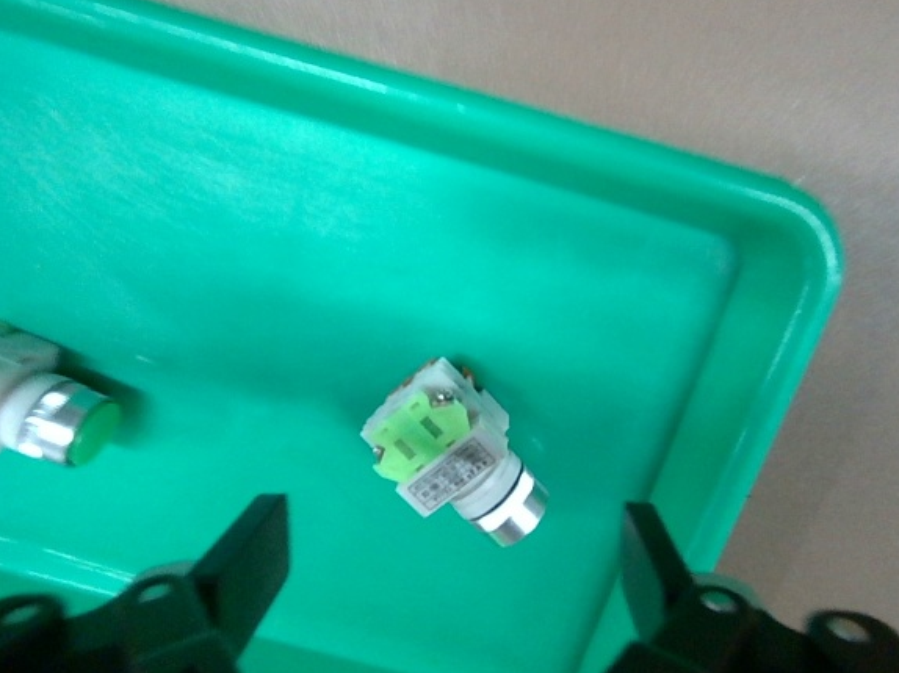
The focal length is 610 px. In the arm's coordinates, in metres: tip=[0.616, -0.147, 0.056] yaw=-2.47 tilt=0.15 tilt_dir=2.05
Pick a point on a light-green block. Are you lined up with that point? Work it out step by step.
Light-green block: at (451, 453)
Spot straight below the gripper: (463, 483)
Offset right in the image ≈ -0.003 m
Offset up in the image ≈ 0.010 m
Image right, in the arm's axes = (cos(yaw), sin(yaw)) = (cos(-2.47), sin(-2.47)) = (-0.783, -0.622)
Image up, in the arm's axes = (-sin(yaw), cos(yaw)) = (0.622, -0.783)
Move = offset right × image right + offset up × image up = -0.003 × (-0.783, -0.622) + 0.010 × (0.622, -0.783) = (0.009, -0.006) m
Goal = tip + move = (0.616, -0.147) + (0.009, -0.006) = (0.625, -0.153) m
Length of the move = √(0.009² + (-0.006)²) = 0.011 m
Lined up (within 0.02 m)? 0.011 < 0.02, so yes
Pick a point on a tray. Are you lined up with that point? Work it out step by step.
Tray: at (301, 210)
Spot straight below the gripper: (463, 483)
Offset right in the image ≈ -0.052 m
Offset up in the image ≈ 0.085 m
Image right, in the arm's axes = (cos(yaw), sin(yaw)) = (cos(-2.47), sin(-2.47)) = (-0.783, -0.622)
Image up, in the arm's axes = (-sin(yaw), cos(yaw)) = (0.622, -0.783)
Move = offset right × image right + offset up × image up = -0.052 × (-0.783, -0.622) + 0.085 × (0.622, -0.783) = (0.094, -0.034) m
Goal = tip + move = (0.616, -0.147) + (0.094, -0.034) = (0.710, -0.181) m
Length of the move = √(0.094² + (-0.034)²) = 0.100 m
Lined up (within 0.02 m)? 0.100 ≥ 0.02, so no
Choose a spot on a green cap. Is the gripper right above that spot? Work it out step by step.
Green cap: at (96, 431)
Spot straight below the gripper: (463, 483)
Offset right in the image ≈ -0.130 m
Offset up in the image ≈ 0.011 m
Image right, in the arm's axes = (cos(yaw), sin(yaw)) = (cos(-2.47), sin(-2.47)) = (-0.783, -0.622)
Image up, in the arm's axes = (-sin(yaw), cos(yaw)) = (0.622, -0.783)
Move = offset right × image right + offset up × image up = -0.130 × (-0.783, -0.622) + 0.011 × (0.622, -0.783) = (0.109, 0.072) m
Goal = tip + move = (0.616, -0.147) + (0.109, 0.072) = (0.725, -0.075) m
Length of the move = √(0.109² + 0.072²) = 0.131 m
Lined up (within 0.02 m)? 0.131 ≥ 0.02, so no
